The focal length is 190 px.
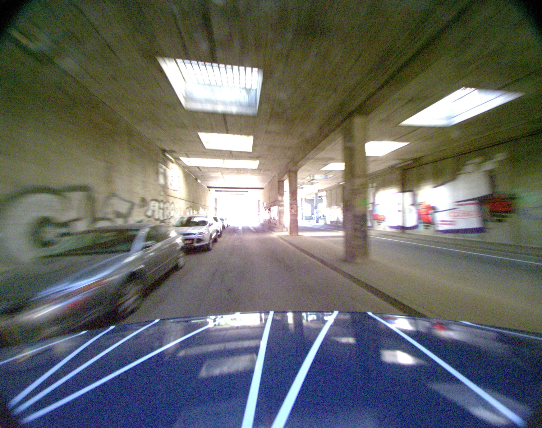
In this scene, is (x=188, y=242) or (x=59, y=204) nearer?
(x=59, y=204)

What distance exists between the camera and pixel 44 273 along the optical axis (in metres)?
2.80

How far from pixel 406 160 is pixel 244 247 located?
11568 millimetres

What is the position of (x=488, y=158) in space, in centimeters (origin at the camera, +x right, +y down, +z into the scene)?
(1014, -267, 890)

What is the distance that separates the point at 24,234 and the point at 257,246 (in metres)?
7.50

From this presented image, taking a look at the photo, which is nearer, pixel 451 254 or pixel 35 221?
pixel 35 221

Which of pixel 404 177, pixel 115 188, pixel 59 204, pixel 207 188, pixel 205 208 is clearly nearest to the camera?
pixel 59 204

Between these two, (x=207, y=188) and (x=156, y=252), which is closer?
(x=156, y=252)

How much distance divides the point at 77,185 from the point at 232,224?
29035 mm

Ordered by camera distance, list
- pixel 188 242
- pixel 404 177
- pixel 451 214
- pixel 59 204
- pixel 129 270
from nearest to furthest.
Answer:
pixel 129 270, pixel 59 204, pixel 188 242, pixel 451 214, pixel 404 177

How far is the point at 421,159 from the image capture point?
11936 millimetres

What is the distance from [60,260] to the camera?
3.20 metres

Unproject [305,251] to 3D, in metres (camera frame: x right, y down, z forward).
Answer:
(1.39, 1.47, 7.98)

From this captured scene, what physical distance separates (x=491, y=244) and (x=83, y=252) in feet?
49.3

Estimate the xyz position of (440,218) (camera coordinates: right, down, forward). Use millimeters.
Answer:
(9834, 143, 11124)

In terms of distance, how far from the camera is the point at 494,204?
8699mm

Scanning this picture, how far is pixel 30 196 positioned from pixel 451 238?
16.3 m

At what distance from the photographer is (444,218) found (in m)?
10.9

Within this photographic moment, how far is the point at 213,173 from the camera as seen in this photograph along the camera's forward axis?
15.8 metres

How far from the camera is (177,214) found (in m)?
12.4

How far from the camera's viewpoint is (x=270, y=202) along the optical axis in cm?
2001

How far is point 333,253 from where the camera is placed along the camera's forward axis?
7466 millimetres

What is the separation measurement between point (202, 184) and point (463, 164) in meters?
20.9
